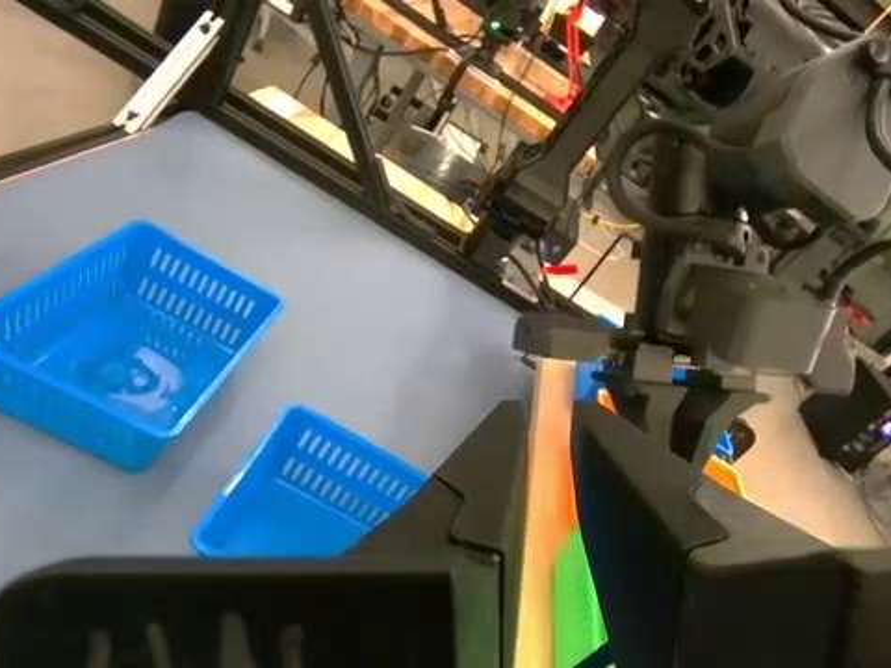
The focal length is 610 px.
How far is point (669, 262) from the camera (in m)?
0.311
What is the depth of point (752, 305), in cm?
26.2
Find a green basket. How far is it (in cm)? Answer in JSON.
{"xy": [580, 633], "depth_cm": 35.3}
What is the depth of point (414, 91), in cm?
257.9
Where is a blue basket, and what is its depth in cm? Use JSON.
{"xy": [106, 349], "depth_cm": 38.4}
